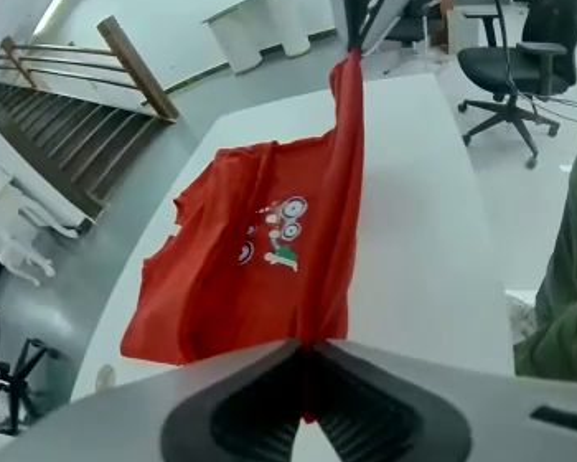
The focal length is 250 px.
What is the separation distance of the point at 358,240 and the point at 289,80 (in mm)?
2299

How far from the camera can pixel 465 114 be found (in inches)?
54.62

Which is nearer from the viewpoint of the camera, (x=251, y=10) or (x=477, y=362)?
(x=477, y=362)

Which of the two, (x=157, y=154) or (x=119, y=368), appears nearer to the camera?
(x=119, y=368)

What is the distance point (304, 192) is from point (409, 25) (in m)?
2.317

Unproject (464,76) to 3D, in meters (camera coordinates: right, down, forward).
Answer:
(1.486, -1.316, 1.611)

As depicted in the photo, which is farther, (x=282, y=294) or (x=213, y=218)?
(x=213, y=218)

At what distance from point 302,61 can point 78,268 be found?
2.789 m

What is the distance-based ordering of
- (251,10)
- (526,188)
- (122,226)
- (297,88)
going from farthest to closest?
(251,10) → (297,88) → (122,226) → (526,188)

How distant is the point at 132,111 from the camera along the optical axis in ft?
8.311

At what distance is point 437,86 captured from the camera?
0.423 meters

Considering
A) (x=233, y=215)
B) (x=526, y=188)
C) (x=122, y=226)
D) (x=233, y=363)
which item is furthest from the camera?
(x=122, y=226)

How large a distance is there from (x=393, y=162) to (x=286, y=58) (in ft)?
9.514

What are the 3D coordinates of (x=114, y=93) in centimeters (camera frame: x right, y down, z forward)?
(-215.0, -165.5, 246.9)

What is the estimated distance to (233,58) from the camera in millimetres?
2630

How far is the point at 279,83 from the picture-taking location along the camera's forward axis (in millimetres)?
2126

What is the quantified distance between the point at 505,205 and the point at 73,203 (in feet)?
9.643

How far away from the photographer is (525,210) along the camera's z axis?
0.931 m

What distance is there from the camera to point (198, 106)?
2.539 m

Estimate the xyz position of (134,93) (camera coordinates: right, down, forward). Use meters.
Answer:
(-1.858, -1.618, 2.481)

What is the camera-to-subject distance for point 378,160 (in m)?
0.364

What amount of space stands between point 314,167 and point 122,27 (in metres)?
4.453

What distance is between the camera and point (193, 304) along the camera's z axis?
280 millimetres
